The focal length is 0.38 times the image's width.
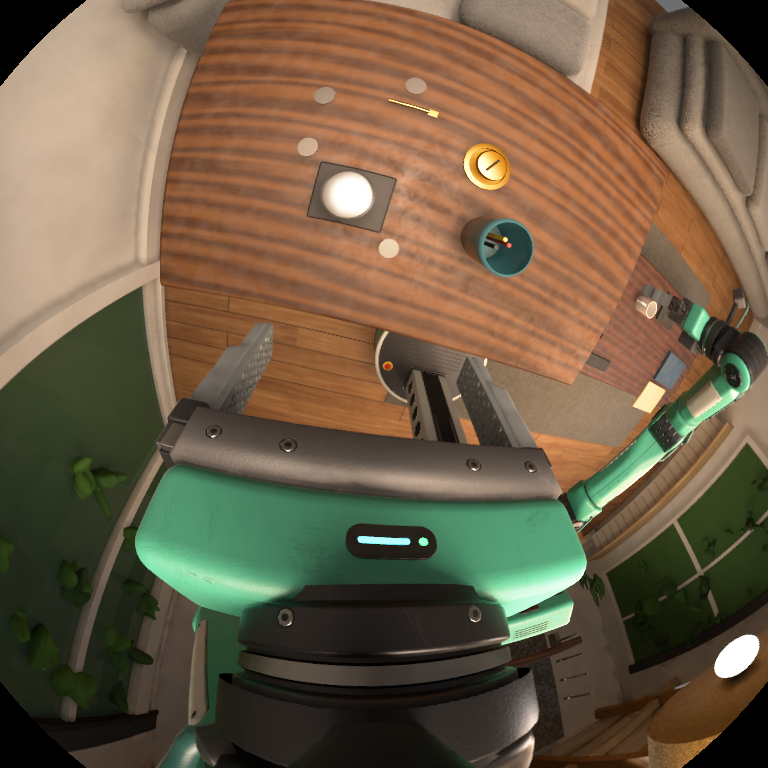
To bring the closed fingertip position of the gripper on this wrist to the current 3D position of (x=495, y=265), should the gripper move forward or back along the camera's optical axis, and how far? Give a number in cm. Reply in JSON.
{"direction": "forward", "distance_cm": 44.1}

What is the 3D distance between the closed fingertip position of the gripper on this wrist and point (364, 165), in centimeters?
60.3

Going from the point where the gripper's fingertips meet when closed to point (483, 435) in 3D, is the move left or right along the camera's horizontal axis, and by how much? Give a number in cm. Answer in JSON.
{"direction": "right", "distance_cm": 5.5}

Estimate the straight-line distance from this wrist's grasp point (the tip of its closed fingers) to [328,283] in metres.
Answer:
0.59

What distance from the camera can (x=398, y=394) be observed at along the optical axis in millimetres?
1533

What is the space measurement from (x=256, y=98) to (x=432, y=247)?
0.59m

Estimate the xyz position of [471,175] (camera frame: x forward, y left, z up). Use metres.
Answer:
(0.537, -0.203, 0.483)

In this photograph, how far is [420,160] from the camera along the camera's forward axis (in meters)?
0.53

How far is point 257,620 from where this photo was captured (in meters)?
0.04

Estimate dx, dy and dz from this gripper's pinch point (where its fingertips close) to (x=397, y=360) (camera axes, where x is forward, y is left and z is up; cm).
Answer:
(125.3, -7.4, 9.7)

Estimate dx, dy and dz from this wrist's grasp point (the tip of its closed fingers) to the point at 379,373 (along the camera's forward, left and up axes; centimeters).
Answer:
(129.3, 1.4, 3.5)

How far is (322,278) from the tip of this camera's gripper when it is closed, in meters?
0.60

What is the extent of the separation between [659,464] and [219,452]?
4978 millimetres

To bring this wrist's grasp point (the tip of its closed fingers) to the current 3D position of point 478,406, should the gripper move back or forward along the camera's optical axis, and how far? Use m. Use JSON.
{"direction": "back", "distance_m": 0.021}

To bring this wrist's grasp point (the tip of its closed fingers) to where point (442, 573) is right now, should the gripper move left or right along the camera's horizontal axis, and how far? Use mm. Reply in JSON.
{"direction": "right", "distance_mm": 20}

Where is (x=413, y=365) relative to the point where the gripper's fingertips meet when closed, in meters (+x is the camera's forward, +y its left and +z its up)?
(1.272, -0.153, 0.074)

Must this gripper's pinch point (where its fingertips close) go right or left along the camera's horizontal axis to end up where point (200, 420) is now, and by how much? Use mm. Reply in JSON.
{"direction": "left", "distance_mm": 42}

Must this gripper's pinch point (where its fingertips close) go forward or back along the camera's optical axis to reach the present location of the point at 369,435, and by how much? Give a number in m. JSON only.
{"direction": "back", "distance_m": 0.085}

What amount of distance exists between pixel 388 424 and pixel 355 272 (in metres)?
1.45

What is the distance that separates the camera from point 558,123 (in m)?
0.43
